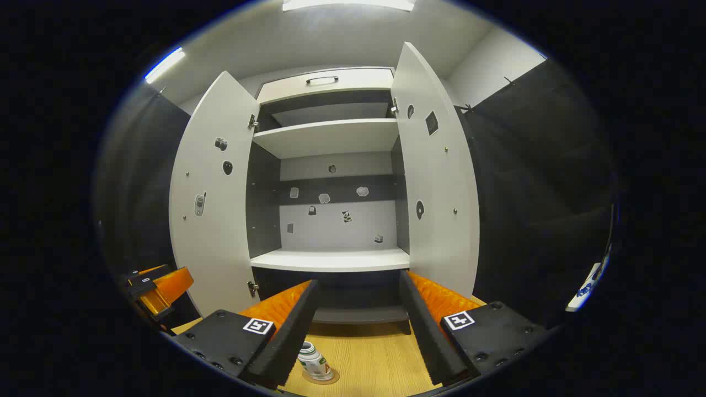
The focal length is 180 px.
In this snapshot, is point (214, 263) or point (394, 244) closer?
point (214, 263)

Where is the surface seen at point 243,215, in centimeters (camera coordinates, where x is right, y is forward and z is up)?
(-34.6, 47.5, -4.5)

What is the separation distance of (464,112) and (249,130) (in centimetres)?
149.6

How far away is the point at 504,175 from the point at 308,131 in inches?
46.30

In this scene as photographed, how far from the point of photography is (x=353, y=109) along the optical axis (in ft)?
2.139

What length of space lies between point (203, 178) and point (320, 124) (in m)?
0.379

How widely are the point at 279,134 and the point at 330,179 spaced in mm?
355

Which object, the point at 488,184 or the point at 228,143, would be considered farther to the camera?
the point at 488,184

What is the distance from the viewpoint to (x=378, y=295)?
672 millimetres

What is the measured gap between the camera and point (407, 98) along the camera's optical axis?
370 millimetres

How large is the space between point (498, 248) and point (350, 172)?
1.123 meters

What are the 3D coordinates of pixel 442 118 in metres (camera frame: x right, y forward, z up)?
(0.146, 0.236, 0.158)

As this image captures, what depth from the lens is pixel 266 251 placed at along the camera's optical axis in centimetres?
61.5

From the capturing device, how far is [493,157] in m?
0.899

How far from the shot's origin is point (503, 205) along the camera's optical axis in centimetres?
85.1

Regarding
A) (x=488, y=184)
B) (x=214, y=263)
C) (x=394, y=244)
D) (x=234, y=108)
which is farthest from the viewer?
(x=488, y=184)

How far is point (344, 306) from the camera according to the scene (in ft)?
1.889

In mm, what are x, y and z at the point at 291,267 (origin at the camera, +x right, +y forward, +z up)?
(-184, 467, -216)

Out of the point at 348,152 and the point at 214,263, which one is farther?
the point at 348,152

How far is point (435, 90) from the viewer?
22.7 cm

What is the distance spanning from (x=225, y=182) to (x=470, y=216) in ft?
1.771

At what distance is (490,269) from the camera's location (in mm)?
891

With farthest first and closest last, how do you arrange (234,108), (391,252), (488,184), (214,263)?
(488,184) → (391,252) → (234,108) → (214,263)
